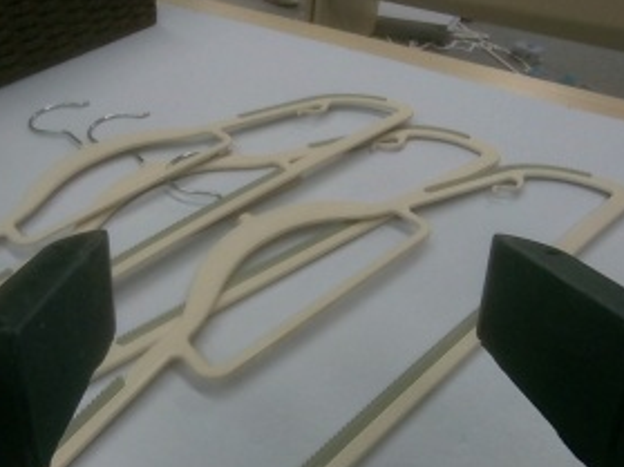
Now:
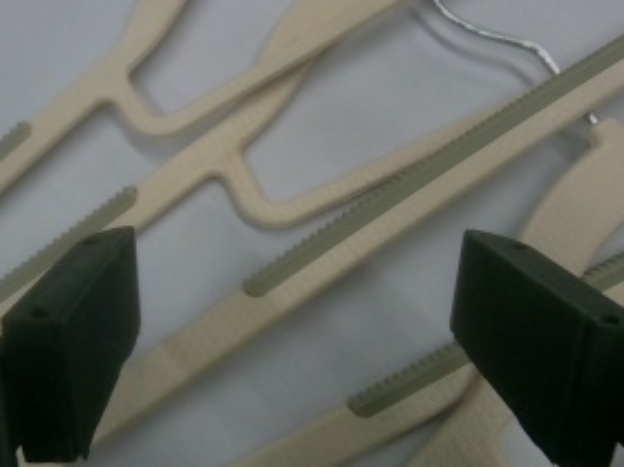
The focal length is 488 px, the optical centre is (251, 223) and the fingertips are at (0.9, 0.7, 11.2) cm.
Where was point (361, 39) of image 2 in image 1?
[140, 202]
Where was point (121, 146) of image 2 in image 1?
[7, 257]
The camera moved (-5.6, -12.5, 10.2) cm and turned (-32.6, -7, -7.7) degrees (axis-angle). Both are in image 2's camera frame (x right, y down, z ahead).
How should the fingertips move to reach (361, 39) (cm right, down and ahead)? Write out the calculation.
Match in image 1: (140, 202)
Lens distortion: small
With the camera's turn undone = (140, 202) rotated by (32.6, 7, 7.7) degrees = (211, -130)
Parallax in y = -130 - 39 = -169 px
Pixels from centre = -130 - 223 = -353 px
Depth = (focal length * move down - pixels from centre * move ahead) / parallax = (488 * (-12.5) - (-353) * 10.2) / (-169) = (-6100 - (-3600.6)) / (-169) = -2499.4 / (-169) = 14.8 cm
Right of the camera = (x - centre x) * depth / focal length = (361 - 251) * 14.8 / 488 = 3.3 cm
Down from the camera = (y - centre y) * depth / focal length = (39 - 223) * 14.8 / 488 = -5.6 cm
From the fingertips = (right, down, depth) - fingertips = (3.3, -5.6, 14.8) - (0.9, 0.7, 11.2) = (2.4, -6.3, 3.6) cm
Between the fingers? no
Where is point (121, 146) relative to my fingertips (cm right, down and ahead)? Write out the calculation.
Match in image 1: (7, 257)
Lens distortion: small
With the camera's turn undone = (7, 257) rotated by (32.6, 7, 7.7) degrees = (66, -71)
Parallax in y = -71 - 146 = -217 px
Pixels from centre = -71 - 223 = -294 px
Depth = (focal length * move down - pixels from centre * move ahead) / parallax = (488 * (-12.5) - (-294) * 10.2) / (-217) = (-6100 - (-2998.8)) / (-217) = -3101.2 / (-217) = 14.3 cm
Right of the camera = (x - centre x) * depth / focal length = (121 - 251) * 14.3 / 488 = -3.8 cm
Down from the camera = (y - centre y) * depth / focal length = (146 - 223) * 14.3 / 488 = -2.3 cm
From the fingertips = (right, down, depth) - fingertips = (-3.8, -2.3, 14.3) - (0.9, 0.7, 11.2) = (-4.7, -3.0, 3.1) cm
Between the fingers? no
